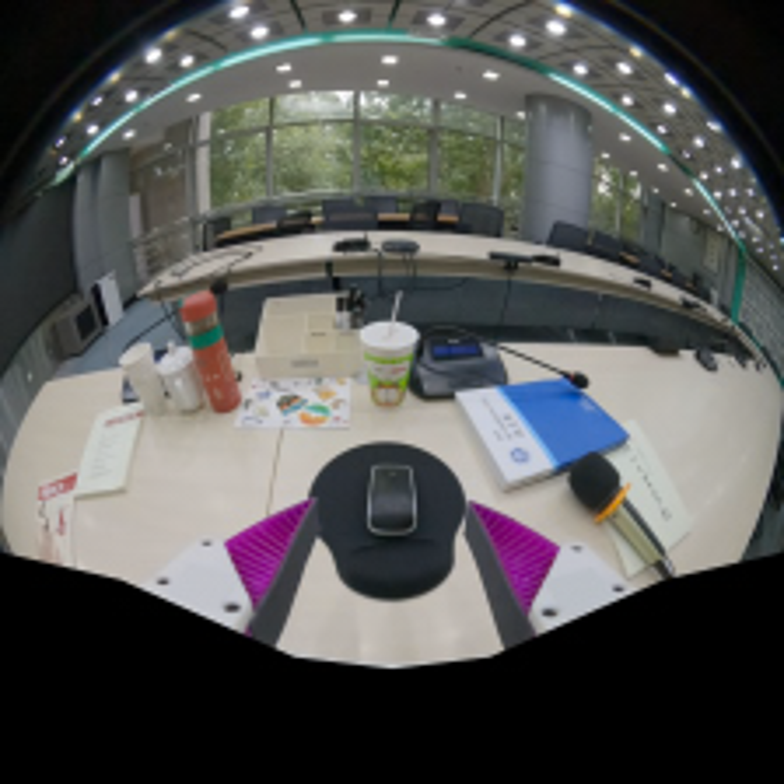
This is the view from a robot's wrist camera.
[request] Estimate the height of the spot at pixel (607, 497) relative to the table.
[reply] Around 5.6 centimeters
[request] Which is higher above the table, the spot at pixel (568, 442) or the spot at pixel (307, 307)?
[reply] The spot at pixel (307, 307)
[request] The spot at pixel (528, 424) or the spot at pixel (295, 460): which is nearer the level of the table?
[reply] The spot at pixel (295, 460)
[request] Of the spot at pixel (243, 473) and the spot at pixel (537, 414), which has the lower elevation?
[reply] The spot at pixel (243, 473)
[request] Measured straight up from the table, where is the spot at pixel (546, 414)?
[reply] Around 2.8 centimeters
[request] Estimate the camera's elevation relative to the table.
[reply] Around 35.9 centimeters
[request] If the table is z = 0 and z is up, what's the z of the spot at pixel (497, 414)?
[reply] Around 2.6 centimeters
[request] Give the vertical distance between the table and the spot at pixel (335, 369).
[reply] Around 1.9 centimeters
